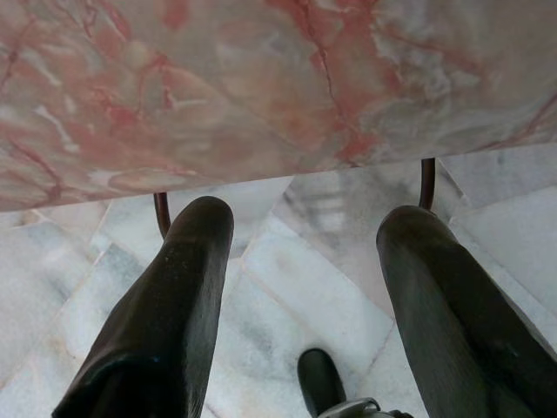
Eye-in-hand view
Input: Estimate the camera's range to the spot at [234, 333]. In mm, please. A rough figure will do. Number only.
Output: 652
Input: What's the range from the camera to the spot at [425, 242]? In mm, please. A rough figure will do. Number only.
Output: 83
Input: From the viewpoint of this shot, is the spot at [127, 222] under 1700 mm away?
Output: yes
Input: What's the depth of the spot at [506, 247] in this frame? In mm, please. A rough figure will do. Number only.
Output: 675
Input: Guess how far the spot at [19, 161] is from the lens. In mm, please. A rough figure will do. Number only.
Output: 373
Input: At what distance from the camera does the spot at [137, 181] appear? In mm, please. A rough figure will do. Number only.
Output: 445
